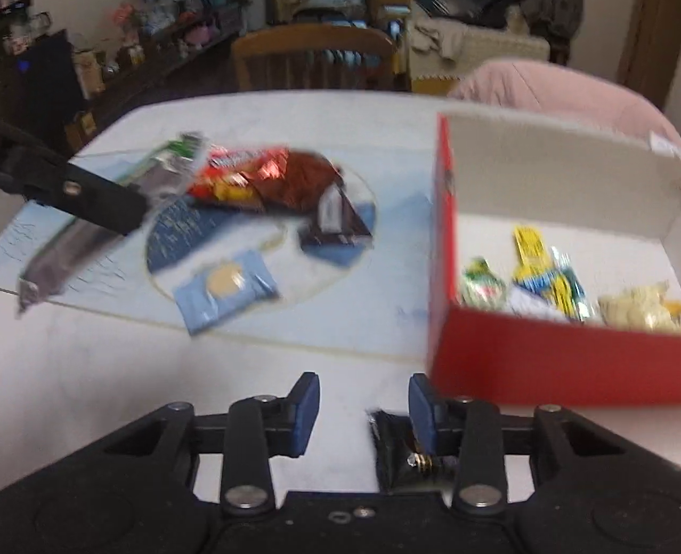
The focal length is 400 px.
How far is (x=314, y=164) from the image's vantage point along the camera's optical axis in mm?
352

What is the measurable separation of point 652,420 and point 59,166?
0.39 meters

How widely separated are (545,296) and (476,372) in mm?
124

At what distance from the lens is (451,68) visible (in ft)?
5.61

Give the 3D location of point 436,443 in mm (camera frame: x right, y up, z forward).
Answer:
(24, -42, 93)

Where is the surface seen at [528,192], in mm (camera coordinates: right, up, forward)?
(180, 83, 346)

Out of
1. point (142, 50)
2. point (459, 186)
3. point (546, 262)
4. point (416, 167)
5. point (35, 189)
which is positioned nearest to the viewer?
point (35, 189)

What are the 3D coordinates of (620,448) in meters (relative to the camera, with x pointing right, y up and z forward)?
(0.057, -0.035, 0.061)

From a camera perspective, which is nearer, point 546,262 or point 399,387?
point 399,387

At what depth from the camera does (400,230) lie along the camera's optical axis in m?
0.37

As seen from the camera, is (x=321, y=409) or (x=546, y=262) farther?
(x=546, y=262)

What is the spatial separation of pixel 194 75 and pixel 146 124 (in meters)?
3.13

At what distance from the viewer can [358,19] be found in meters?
3.38

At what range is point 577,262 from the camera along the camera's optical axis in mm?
329

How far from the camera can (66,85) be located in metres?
1.80

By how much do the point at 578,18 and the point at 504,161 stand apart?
6.124 ft

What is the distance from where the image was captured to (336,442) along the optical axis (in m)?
0.24

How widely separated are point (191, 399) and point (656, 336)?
30.0 centimetres

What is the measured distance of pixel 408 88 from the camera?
1.90m

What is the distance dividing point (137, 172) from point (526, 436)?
0.566ft

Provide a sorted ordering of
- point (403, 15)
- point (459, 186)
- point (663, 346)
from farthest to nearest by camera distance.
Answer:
1. point (403, 15)
2. point (459, 186)
3. point (663, 346)

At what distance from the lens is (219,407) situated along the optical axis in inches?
10.33

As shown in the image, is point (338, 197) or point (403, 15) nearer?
point (338, 197)
